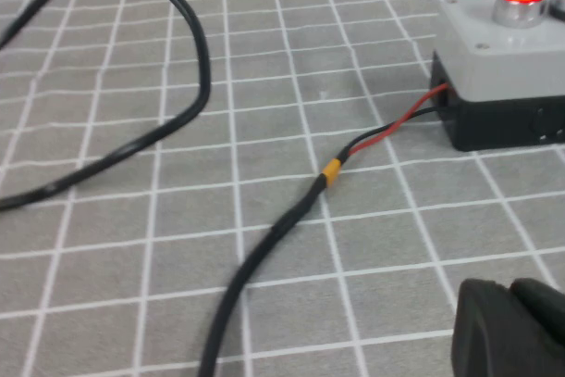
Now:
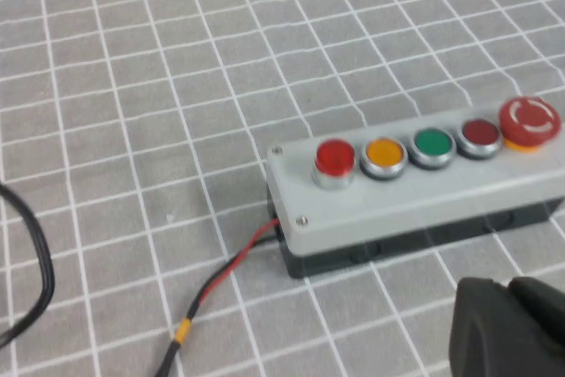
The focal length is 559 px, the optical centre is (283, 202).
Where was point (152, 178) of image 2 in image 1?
[307, 67]
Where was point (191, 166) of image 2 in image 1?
[348, 61]
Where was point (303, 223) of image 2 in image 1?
[484, 48]
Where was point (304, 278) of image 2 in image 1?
[471, 151]
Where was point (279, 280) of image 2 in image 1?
[441, 149]
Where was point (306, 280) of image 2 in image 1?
[473, 152]
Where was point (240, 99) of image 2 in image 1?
[403, 20]
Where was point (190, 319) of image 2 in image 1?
[339, 161]
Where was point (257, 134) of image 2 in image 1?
[419, 42]
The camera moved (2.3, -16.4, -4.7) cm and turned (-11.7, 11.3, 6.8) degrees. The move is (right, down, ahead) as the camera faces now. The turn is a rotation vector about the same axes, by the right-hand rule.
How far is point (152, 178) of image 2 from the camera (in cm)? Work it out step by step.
Same point in image 1: (307, 67)
Lens distortion: small
Corrected for the turn = (307, 67) rotated by (11.7, -11.3, -6.8) degrees = (168, -60)
Parallax in y = -60 − 178 = -238 px
Pixels from centre = -60 − 202 = -262 px
Depth = (focal length × move down − pixels from centre × move ahead) ÷ parallax = (559 × (-16.4) − (-262) × (-4.7)) ÷ (-238) = (-9167.6 − 1231.4) ÷ (-238) = -10399 ÷ (-238) = 43.7 cm
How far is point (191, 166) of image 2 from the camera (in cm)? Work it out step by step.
Same point in image 1: (348, 61)
Lens distortion: small
Corrected for the turn = (348, 61) rotated by (11.7, -11.3, -6.8) degrees = (212, -70)
Parallax in y = -70 − 166 = -236 px
Pixels from centre = -70 − 202 = -272 px
Depth = (focal length × move down − pixels from centre × move ahead) ÷ parallax = (559 × (-16.4) − (-272) × (-4.7)) ÷ (-236) = (-9167.6 − 1278.4) ÷ (-236) = -10446 ÷ (-236) = 44.3 cm
